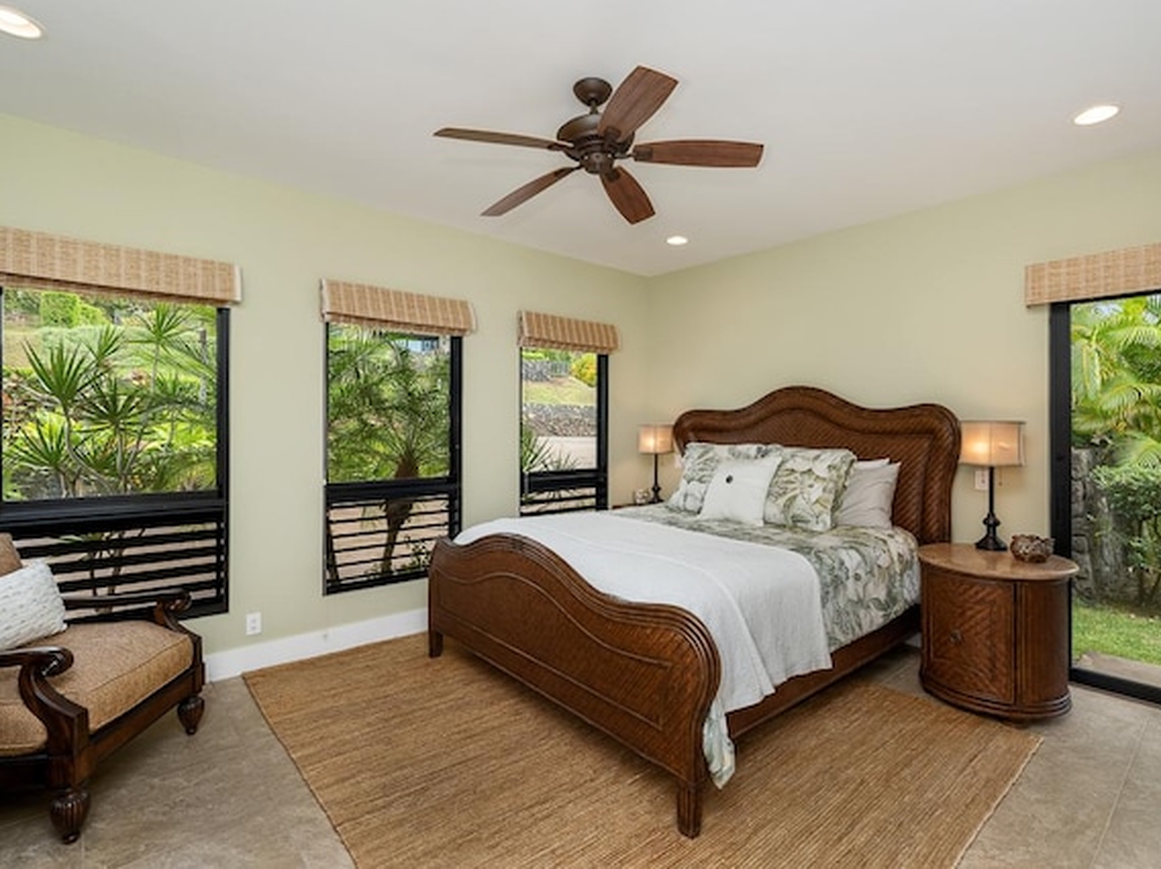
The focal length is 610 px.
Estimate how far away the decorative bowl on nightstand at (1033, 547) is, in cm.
280.9
